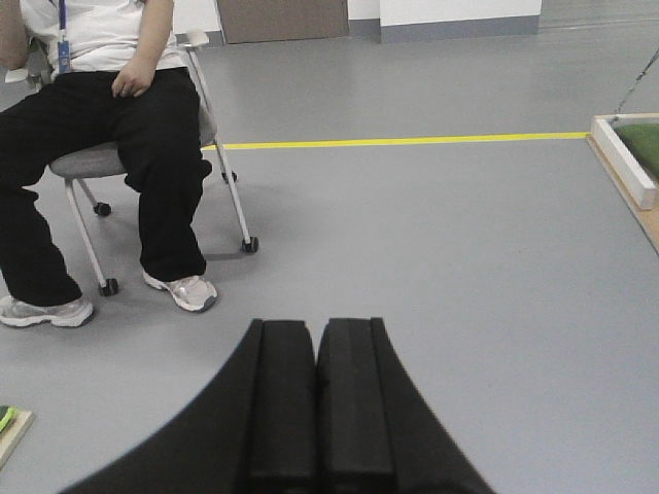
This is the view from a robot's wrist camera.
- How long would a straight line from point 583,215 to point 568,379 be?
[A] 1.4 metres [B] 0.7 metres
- B
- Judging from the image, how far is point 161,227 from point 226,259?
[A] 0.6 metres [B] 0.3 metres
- B
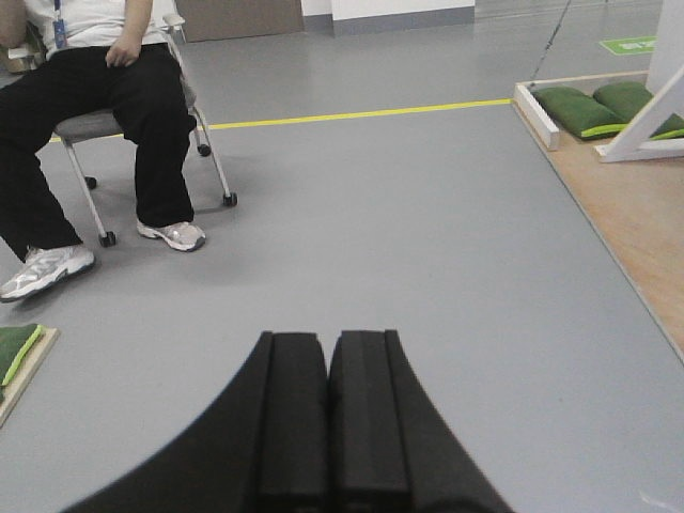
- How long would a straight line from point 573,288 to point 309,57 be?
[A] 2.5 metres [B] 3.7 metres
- A
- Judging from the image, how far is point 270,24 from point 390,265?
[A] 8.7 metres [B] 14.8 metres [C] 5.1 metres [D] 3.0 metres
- D
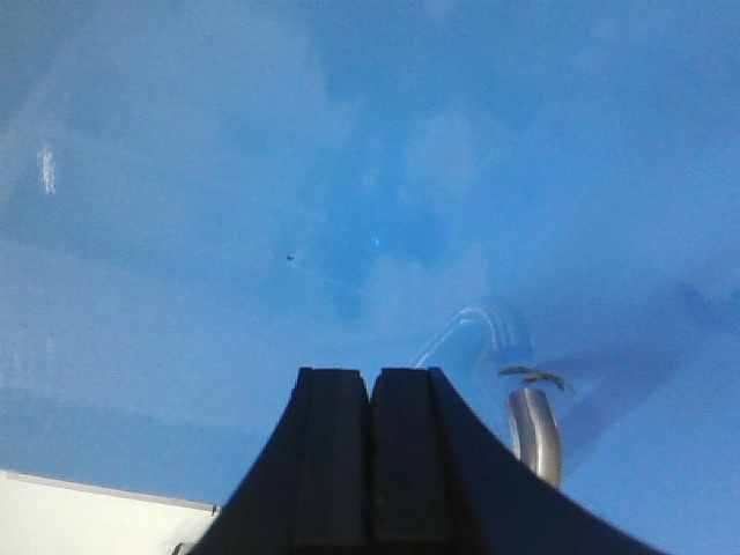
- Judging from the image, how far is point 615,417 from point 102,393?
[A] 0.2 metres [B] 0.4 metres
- A
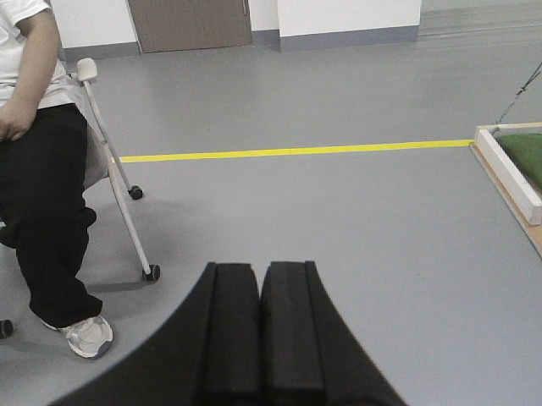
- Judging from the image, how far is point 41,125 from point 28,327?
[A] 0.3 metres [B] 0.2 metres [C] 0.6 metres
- C
